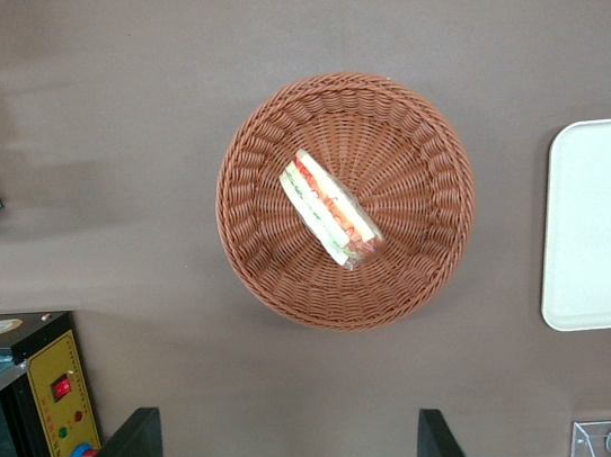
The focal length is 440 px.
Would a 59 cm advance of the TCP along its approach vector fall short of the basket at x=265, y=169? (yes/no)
no
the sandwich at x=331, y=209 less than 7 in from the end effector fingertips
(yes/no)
no
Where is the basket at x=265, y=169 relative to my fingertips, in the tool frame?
Move the gripper 5.8 cm left, 11.9 cm up and 39.1 cm forward.
